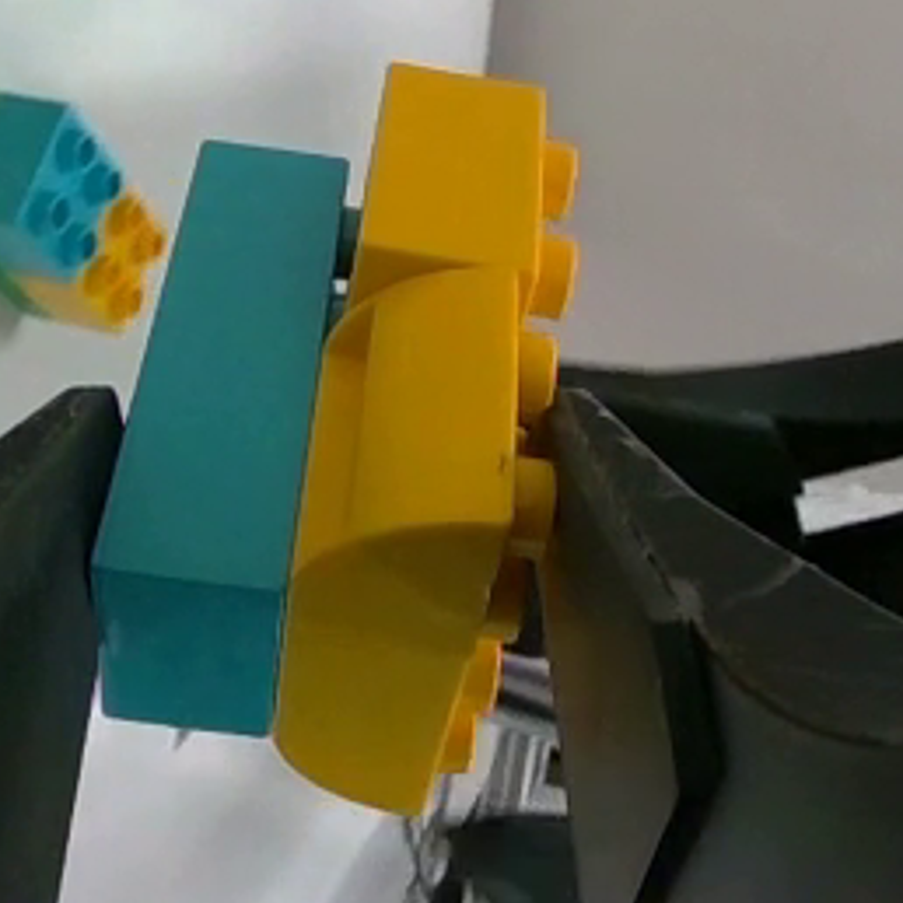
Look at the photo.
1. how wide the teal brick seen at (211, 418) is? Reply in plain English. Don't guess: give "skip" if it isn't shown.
The teal brick seen at (211, 418): about 1.9 centimeters.
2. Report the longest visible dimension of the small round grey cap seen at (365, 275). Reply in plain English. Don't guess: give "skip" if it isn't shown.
skip
